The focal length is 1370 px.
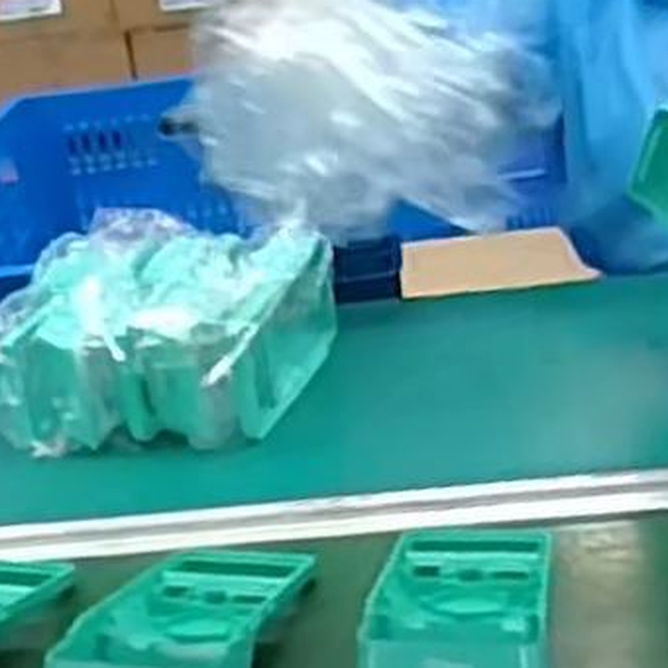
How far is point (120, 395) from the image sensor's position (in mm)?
891

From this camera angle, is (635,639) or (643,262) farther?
(643,262)

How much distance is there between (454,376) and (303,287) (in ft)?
0.616

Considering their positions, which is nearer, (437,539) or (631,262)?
(437,539)

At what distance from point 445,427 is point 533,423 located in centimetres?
7.2

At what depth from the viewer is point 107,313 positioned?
879 millimetres

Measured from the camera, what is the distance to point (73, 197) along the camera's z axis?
1772 mm

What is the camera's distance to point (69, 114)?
174.4 centimetres

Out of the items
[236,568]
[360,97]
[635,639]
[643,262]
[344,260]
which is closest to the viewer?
[635,639]

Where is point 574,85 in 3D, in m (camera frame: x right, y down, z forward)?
(0.215, -0.223, 1.234)

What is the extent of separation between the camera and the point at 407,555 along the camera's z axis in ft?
2.376

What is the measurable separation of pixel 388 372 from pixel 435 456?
0.080 metres

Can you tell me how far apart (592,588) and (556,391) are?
39.1 centimetres

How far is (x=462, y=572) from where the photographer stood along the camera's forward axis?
70.5 cm

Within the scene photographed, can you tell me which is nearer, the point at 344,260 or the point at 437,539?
the point at 437,539

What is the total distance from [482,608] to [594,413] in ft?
1.405

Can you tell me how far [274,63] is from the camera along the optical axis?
102.4 cm

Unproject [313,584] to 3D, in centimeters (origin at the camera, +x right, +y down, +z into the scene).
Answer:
(-1.1, 13.6, 74.3)

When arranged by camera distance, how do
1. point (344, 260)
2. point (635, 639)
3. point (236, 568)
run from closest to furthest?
1. point (635, 639)
2. point (236, 568)
3. point (344, 260)

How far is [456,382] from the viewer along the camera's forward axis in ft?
3.634

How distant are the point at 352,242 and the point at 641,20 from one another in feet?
1.118

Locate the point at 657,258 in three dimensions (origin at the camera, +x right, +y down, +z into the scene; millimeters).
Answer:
(276, -65, 1181)

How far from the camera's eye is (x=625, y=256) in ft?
4.055
